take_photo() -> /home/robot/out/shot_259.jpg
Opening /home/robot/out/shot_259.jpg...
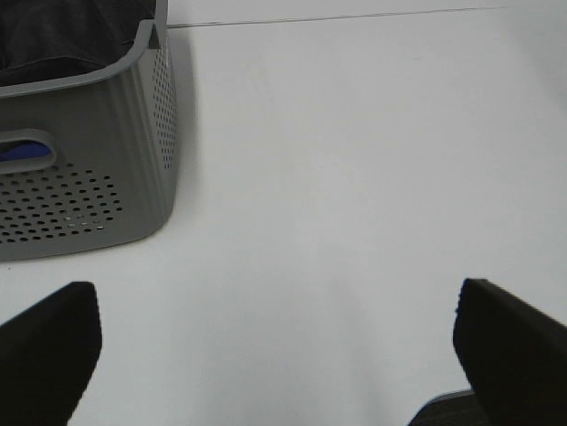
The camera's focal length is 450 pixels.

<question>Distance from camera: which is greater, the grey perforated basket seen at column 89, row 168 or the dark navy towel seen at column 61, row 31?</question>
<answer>Farther: the dark navy towel</answer>
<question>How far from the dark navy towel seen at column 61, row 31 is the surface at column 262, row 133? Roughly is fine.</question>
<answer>Roughly 238 mm.</answer>
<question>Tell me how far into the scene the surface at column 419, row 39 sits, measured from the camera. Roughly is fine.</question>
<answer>Its depth is about 677 mm.</answer>
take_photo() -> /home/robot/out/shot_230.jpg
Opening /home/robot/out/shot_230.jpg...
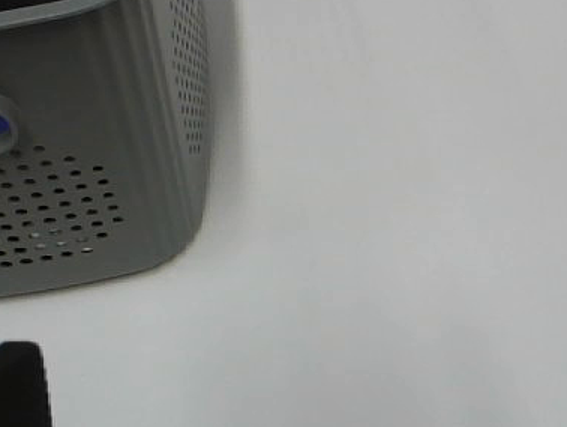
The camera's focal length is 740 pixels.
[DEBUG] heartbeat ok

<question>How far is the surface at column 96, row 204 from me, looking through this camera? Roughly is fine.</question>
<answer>I'd estimate 381 mm.</answer>
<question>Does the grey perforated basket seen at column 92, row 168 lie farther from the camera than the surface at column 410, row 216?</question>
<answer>no</answer>
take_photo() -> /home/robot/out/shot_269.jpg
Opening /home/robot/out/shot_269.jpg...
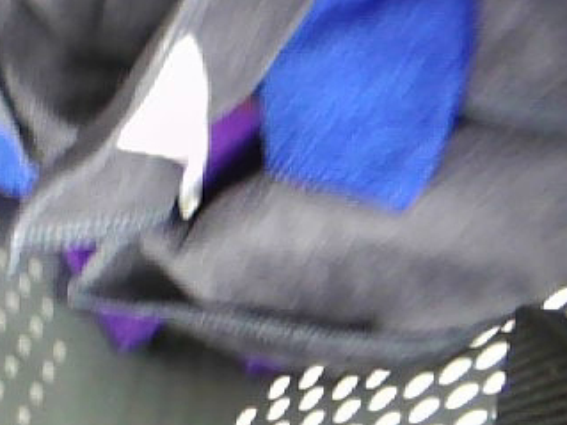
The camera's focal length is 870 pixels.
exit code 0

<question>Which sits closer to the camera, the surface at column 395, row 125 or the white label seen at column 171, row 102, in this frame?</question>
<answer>The white label seen at column 171, row 102 is nearer the lens.</answer>
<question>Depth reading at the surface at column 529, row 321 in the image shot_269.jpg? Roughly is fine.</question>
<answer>Roughly 120 mm.</answer>
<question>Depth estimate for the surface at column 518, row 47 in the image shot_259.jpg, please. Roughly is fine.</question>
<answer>It's about 677 mm away.</answer>
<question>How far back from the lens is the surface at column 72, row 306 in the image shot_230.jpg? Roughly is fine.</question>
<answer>That's 432 mm.</answer>
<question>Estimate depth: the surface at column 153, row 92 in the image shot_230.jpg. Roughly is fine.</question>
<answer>349 mm or so.</answer>
